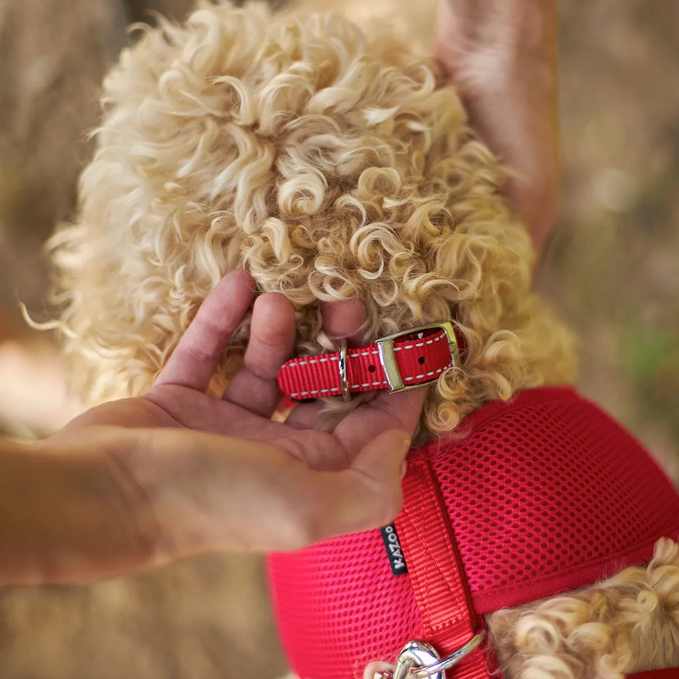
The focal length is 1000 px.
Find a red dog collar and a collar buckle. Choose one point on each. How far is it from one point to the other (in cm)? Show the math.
Red dog collar: pixel (375, 364), depth ≈ 40.2 cm
Collar buckle: pixel (392, 357), depth ≈ 39.8 cm
Gap across the image ≈ 0.7 cm
Depth gap = 40.2 − 39.8 = 0.4 cm
Straight-line distance = √(gap across the image² + depth gap²) = √(0.7² + 0.4²) = 0.8 cm
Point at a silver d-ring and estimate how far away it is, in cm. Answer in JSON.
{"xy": [344, 371], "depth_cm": 40.2}
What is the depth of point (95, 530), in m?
0.32
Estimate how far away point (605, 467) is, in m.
0.42
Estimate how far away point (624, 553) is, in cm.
40.6
